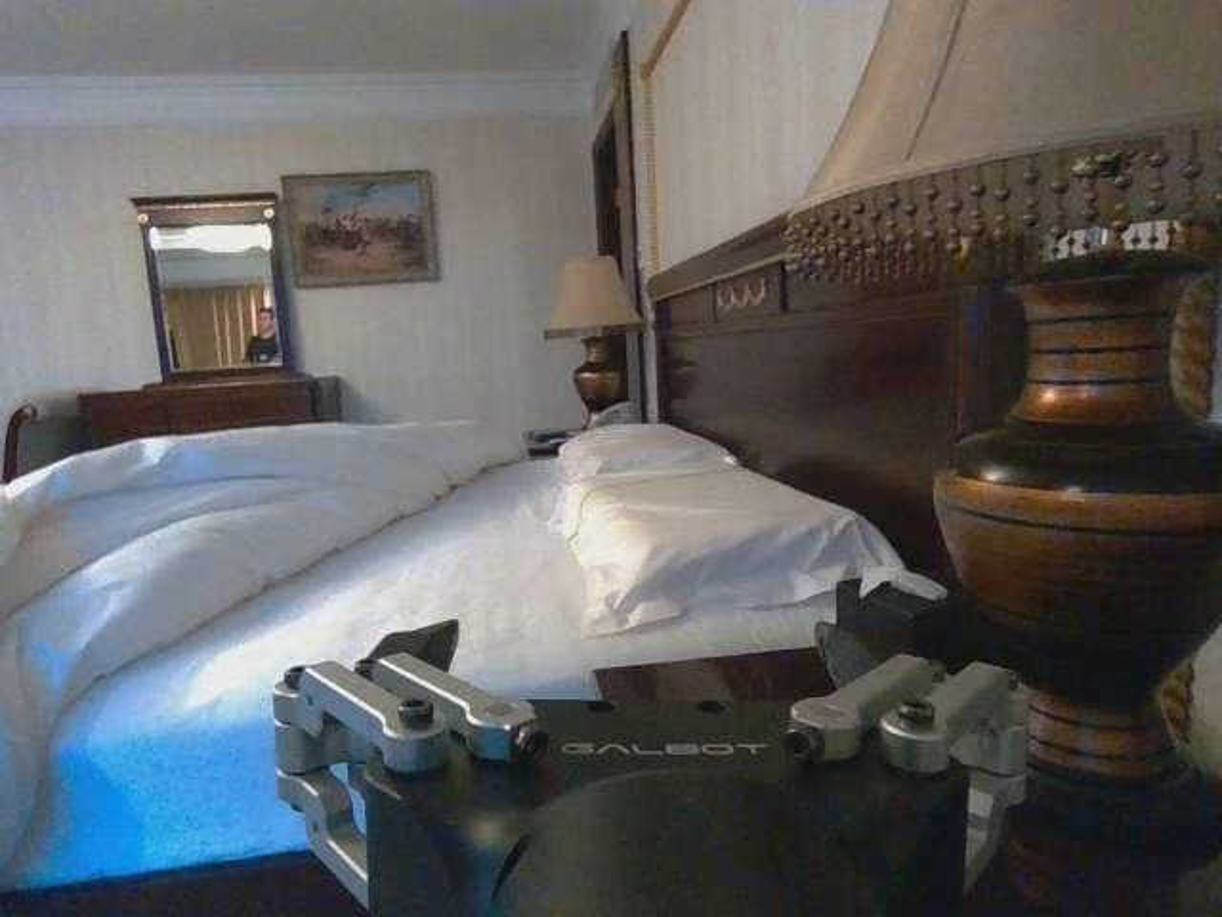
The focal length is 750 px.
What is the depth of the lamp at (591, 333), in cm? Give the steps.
Real size ≈ 55.8 cm
Edges: (576, 390), (612, 259)
Size in pixels = √((612 − 576)² + (390 − 259)²) = 136 px
Depth = focal length × real size / size in pixels = 750 × 55.8 / 136 = 307.7 cm
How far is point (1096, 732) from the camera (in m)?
0.52
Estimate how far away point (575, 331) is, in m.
3.04
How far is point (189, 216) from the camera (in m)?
3.99
